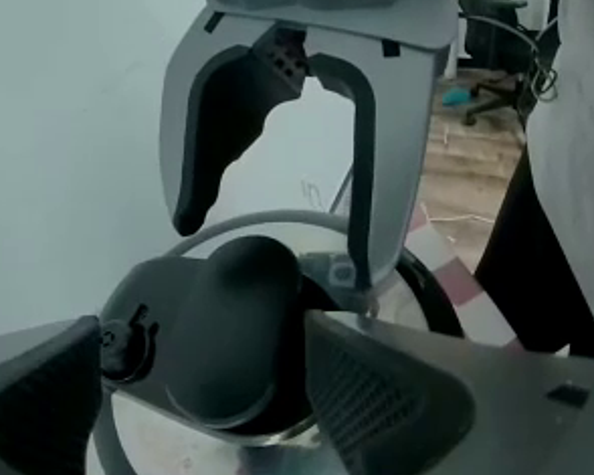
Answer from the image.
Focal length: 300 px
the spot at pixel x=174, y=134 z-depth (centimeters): 12.8
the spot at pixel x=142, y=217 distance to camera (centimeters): 50.0
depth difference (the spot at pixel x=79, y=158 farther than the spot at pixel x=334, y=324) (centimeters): 28.8
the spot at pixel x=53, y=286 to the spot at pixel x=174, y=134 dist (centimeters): 42.6
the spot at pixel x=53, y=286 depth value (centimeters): 38.1
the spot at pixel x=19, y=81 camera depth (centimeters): 24.6
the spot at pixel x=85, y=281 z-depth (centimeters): 43.0
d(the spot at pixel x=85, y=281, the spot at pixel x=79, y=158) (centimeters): 21.0
